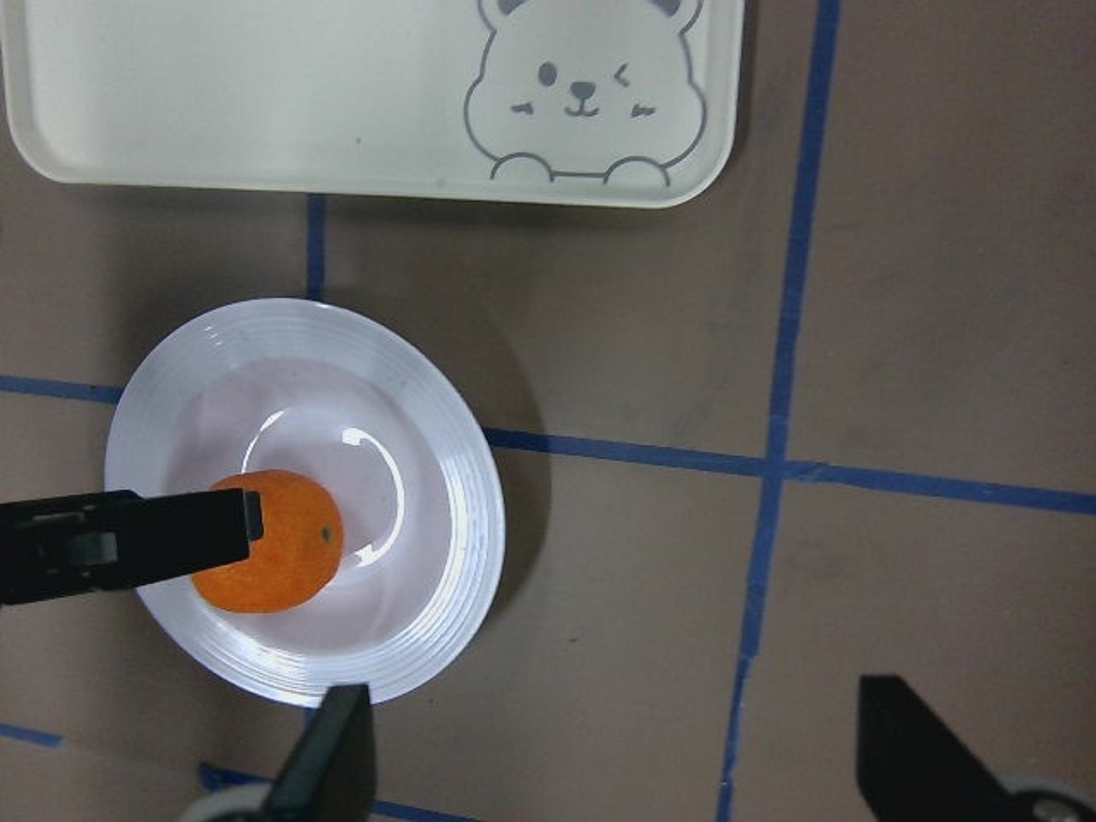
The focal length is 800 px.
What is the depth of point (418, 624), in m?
0.423
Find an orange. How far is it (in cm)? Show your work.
Pixel: (291, 564)
Edge pixels: (256, 613), (286, 472)
Span in pixels = √((286 - 256)² + (613 - 472)²) = 144 px
True span ≈ 7.1 cm
Distance from the camera = focal length · true span / span in pixels = 800 · 7.1 / 144 = 39.4 cm
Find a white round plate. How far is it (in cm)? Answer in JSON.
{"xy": [298, 386], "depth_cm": 41.4}
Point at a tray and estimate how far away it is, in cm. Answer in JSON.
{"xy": [535, 101], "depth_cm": 37.9}
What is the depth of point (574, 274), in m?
0.393
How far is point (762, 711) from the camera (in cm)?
42.2
